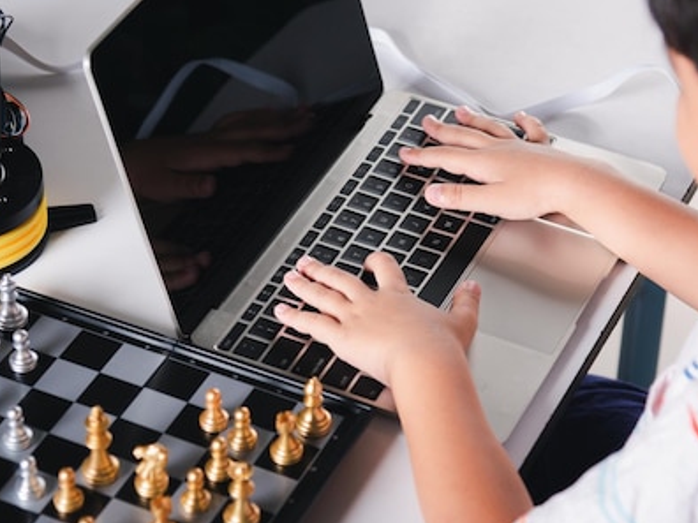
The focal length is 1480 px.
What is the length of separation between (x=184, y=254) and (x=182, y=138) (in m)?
0.10

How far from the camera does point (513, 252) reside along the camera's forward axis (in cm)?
137

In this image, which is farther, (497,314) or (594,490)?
(497,314)

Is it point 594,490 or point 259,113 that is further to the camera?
point 259,113

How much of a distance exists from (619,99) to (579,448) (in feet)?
1.20

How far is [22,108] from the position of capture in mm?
1416

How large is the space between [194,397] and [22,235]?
0.84ft

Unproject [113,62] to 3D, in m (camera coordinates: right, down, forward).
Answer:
(-0.18, -0.16, 1.15)

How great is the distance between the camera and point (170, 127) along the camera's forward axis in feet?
4.00

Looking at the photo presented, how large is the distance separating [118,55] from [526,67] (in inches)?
22.7

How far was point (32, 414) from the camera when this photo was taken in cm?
115

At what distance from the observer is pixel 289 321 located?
4.11 feet

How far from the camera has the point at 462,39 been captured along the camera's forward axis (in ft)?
5.33

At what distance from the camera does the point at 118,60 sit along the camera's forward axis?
1154mm

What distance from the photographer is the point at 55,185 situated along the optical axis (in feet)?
4.65

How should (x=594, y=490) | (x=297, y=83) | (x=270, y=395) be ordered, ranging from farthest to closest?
1. (x=297, y=83)
2. (x=270, y=395)
3. (x=594, y=490)

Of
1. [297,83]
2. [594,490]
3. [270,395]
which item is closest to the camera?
[594,490]

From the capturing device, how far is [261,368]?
121cm

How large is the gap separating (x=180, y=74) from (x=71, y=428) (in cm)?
31

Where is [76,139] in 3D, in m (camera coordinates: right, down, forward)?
(-0.27, -0.12, 1.47)

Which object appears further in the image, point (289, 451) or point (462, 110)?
point (462, 110)

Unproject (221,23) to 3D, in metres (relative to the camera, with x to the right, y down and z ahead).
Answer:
(-0.11, -0.21, 1.29)

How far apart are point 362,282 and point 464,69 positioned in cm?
40
